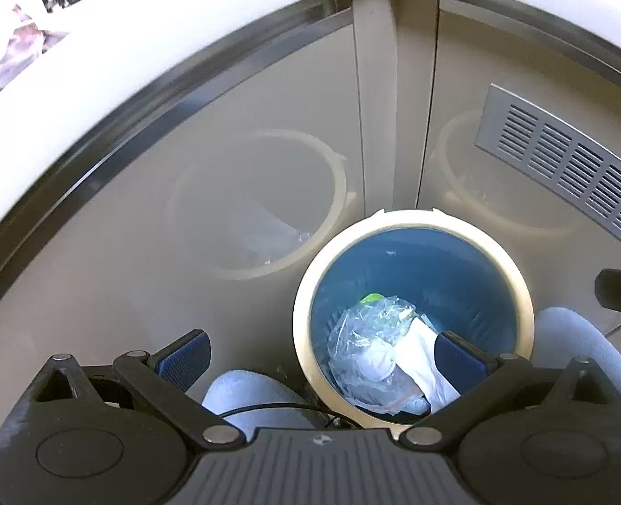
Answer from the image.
### From where the camera stands, is the metal vent grille at x=578, y=172 or the white paper at x=420, y=353 closer?
A. the white paper
B. the metal vent grille
B. the metal vent grille

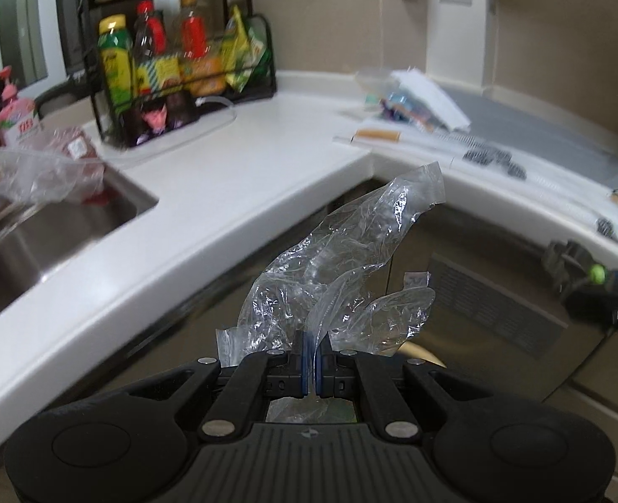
### From where the camera stands, is the grey mat at x=528, y=125 or the white L-shaped counter at x=235, y=158 closer?
A. the white L-shaped counter
B. the grey mat
A. the white L-shaped counter

